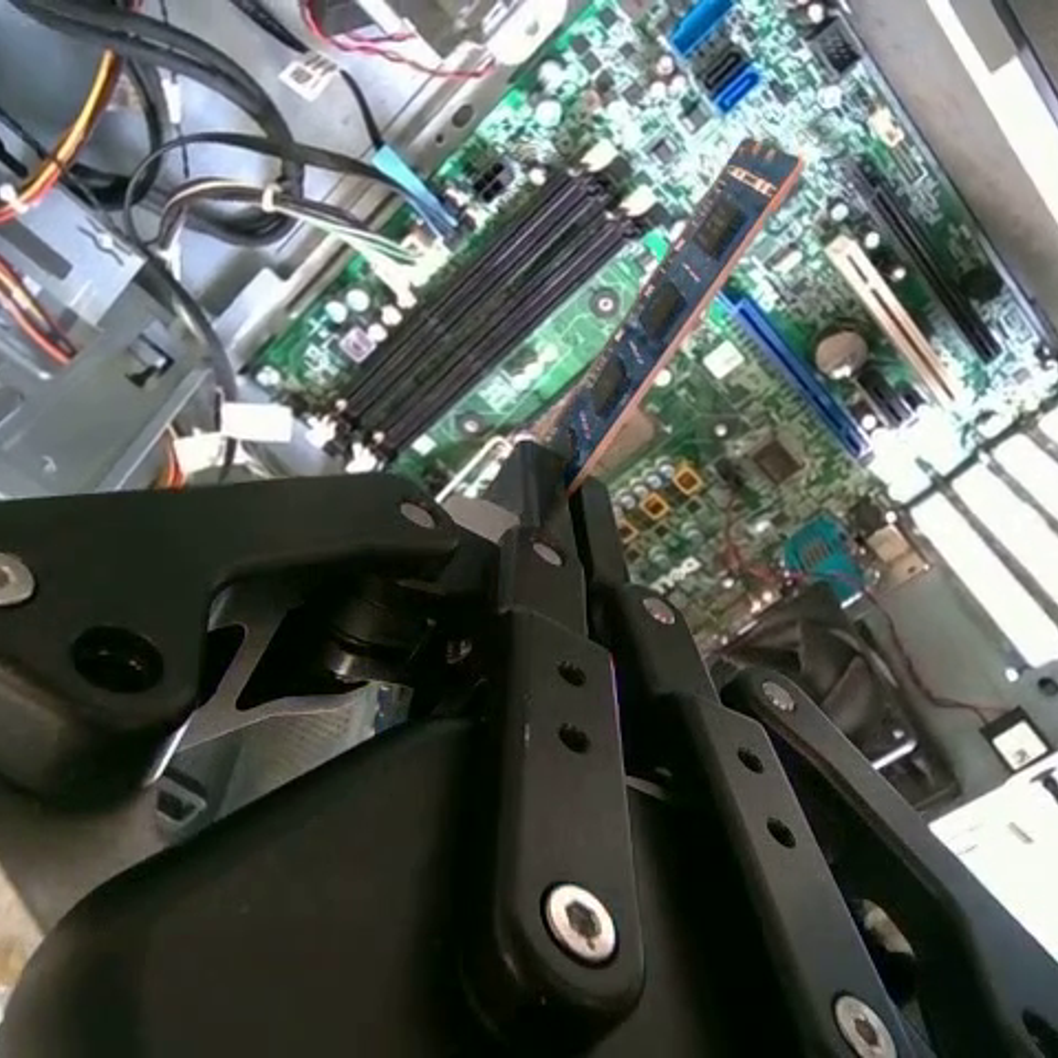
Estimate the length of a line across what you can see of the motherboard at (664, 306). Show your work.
Actual size ≈ 23.9 cm
Edge pixels: (475, 128), (891, 519)
Apparent size = √((891 − 475)² + (519 − 128)²) = 571 px
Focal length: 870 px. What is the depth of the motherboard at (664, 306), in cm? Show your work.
Distance = focal length × actual size ÷ apparent size = 870 × 23.9 ÷ 571 = 36.4 cm
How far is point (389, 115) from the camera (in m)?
0.312
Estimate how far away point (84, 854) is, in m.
0.066
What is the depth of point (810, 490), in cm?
38.6
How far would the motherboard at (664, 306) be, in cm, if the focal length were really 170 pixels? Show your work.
Distance = focal length × actual size ÷ apparent size = 170 × 23.9 ÷ 571 = 7.1 cm
